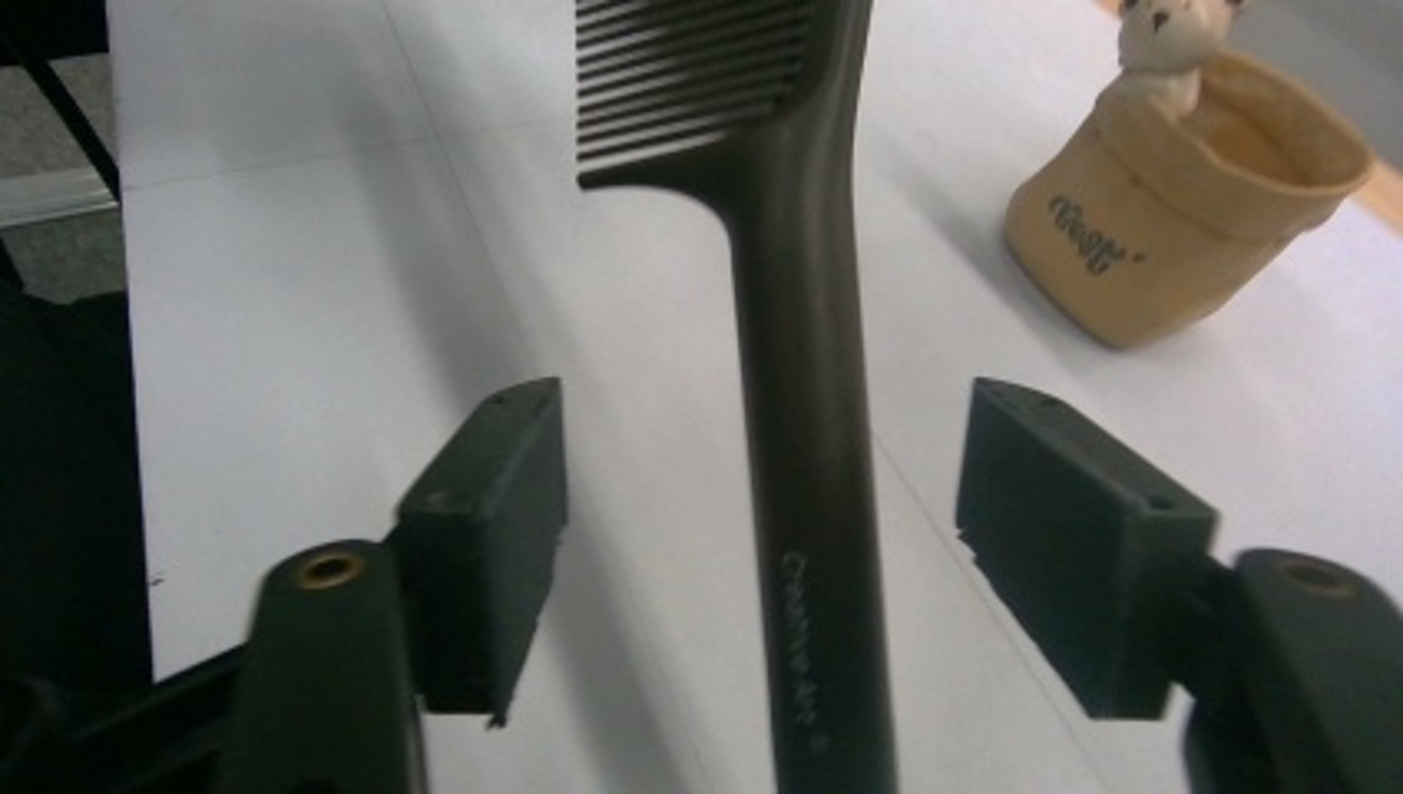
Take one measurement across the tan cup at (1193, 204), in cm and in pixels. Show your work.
True size ≈ 7.4 cm
Edges: (1095, 106), (1259, 270)
Size in pixels = √((1259 - 1095)² + (270 - 106)²) = 232 px
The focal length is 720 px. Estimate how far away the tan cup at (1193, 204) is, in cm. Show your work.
Distance = focal length × true size / size in pixels = 720 × 7.4 / 232 = 23.0 cm
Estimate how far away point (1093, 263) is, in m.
0.248
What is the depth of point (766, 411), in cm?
7.9
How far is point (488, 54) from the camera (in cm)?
31.6
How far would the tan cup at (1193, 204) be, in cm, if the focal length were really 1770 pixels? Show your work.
Distance = focal length × true size / size in pixels = 1770 × 7.4 / 232 = 56.5 cm
